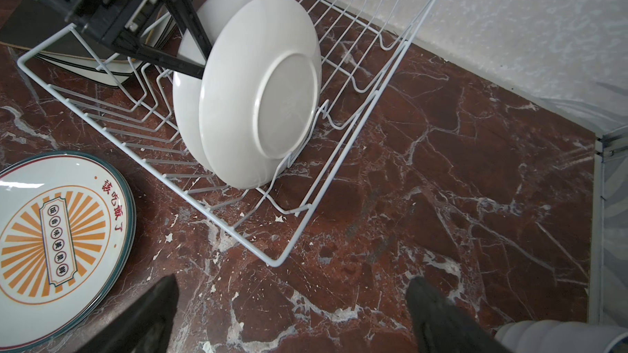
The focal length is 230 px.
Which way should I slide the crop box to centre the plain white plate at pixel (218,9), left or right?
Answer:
Left.
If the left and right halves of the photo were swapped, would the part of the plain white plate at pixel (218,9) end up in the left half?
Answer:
No.
